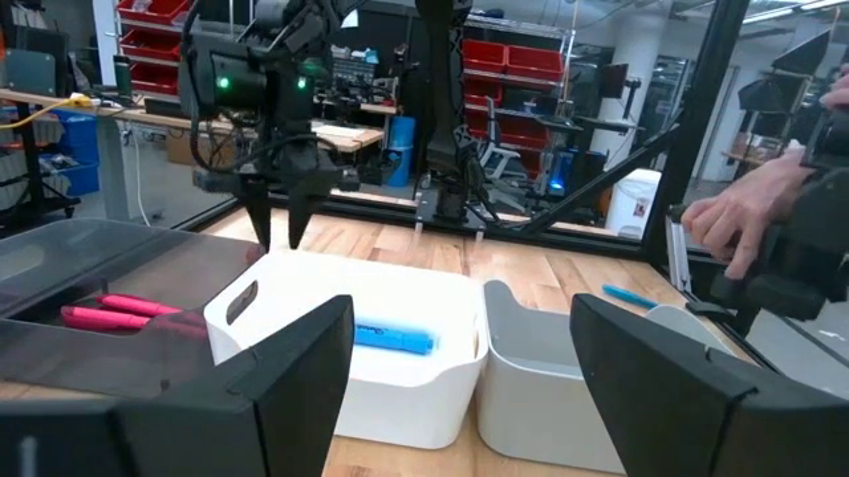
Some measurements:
how much left or right till im lined up with the slim blue plastic marker near <373, 335>
It's 0.062 meters to the left.
How far sideways must you move the gripper to be aligned with the red marker near <122, 302>?
0.295 meters to the left.
Looking at the wrist camera feed, what's the up/down separation between the slim blue plastic marker near <373, 335> and the gripper's pointing line?
Looks like 0.164 meters down.
How far does the hand have to reach forward to get level with the slim blue plastic marker near <373, 335>?
0.251 meters in the pointing direction.
How far in front of the tool tip does the red marker near <122, 302> sit along the approach axis, ignoring sideways offset?
It's 0.255 meters.
